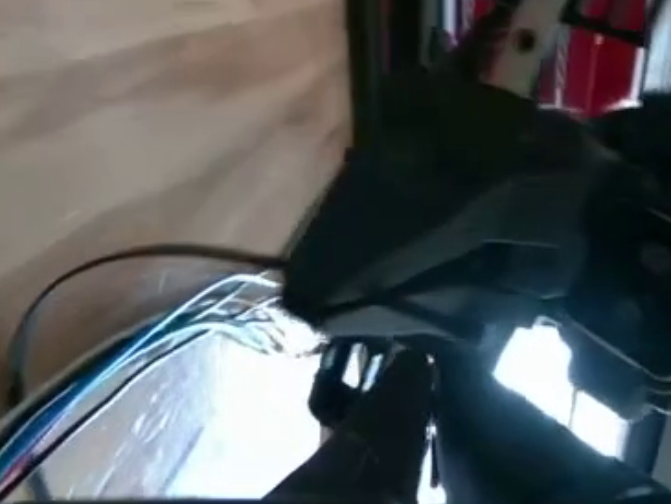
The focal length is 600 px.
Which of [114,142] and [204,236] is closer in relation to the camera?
[114,142]

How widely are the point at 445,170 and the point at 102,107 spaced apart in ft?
0.359

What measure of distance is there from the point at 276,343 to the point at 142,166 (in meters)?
0.165

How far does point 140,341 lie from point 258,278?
0.373 feet

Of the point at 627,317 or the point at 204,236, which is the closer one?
the point at 627,317

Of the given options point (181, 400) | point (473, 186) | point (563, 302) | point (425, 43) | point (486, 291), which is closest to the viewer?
point (473, 186)

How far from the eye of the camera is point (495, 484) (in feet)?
0.214

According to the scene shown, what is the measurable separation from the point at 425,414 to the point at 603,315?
12.2 cm

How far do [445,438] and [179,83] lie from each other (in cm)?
19.0

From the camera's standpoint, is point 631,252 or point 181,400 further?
point 181,400

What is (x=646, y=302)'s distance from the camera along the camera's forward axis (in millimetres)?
166

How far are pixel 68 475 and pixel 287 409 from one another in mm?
204

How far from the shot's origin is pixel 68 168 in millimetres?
173

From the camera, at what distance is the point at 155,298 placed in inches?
8.58

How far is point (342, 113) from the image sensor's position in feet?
1.680

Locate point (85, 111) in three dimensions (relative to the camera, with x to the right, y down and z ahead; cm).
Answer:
(-7.2, -4.1, 18.0)

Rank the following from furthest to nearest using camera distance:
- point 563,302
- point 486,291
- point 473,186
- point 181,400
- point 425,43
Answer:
point 425,43 → point 181,400 → point 563,302 → point 486,291 → point 473,186

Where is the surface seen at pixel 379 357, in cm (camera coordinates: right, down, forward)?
(1.6, 3.8, 21.1)

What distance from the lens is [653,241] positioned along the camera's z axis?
0.166 metres

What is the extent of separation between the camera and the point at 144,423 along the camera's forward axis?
0.212 m

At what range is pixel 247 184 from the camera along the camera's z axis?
302 mm

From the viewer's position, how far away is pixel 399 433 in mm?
69

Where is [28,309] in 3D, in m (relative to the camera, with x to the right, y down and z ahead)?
(-0.079, 0.015, 0.159)
